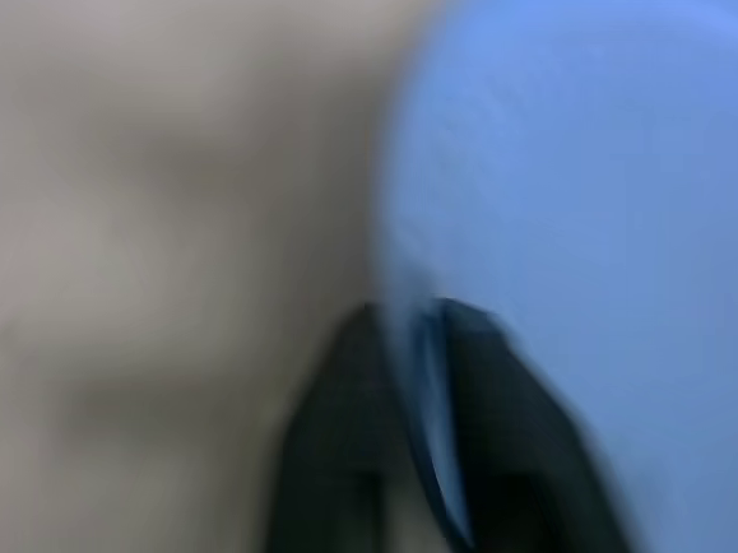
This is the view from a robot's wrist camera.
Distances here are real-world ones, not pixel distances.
Input: What's the as-the-crow-flies distance from point (542, 414) to point (463, 105)? No need to be exact.
Output: around 8 centimetres
Input: Please tell me the depth of point (82, 303) as seen from the camera. No need to be exact.
Output: around 10 centimetres
Input: Measured from the camera, is point (542, 414) farther than point (505, 91)?
Output: no
Input: Point (179, 217) is how far from point (235, 365)? No need to be exact.
Output: around 4 centimetres
Input: How far is point (235, 365) from me, looking through this camera? No need to be exact.
Output: around 10 centimetres
Input: What's the distance to point (151, 266) from the camera position? No need to be exact.
Output: around 10 centimetres
